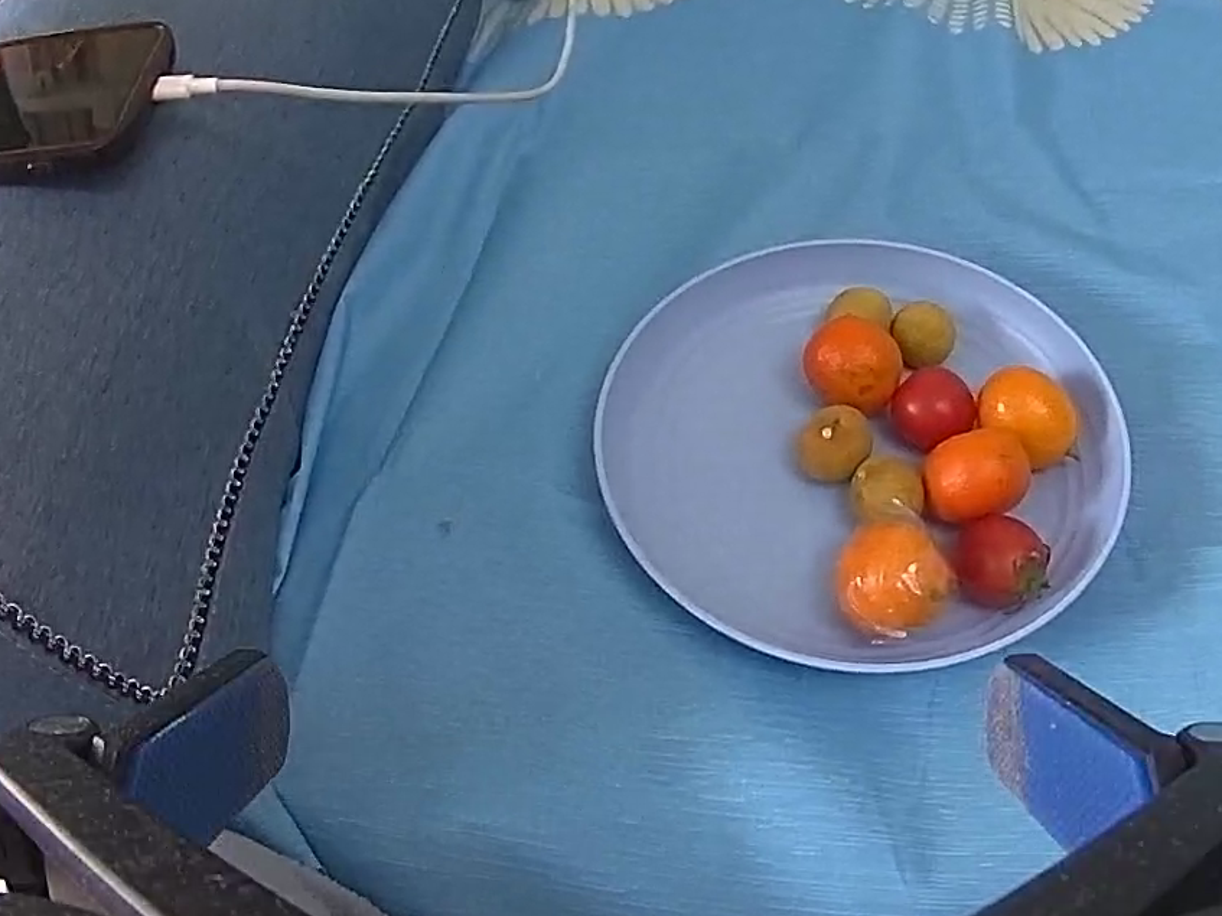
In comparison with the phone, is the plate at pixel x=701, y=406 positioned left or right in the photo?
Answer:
right
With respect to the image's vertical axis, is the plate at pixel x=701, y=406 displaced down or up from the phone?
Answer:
down
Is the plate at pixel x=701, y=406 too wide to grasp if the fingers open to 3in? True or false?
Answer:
true
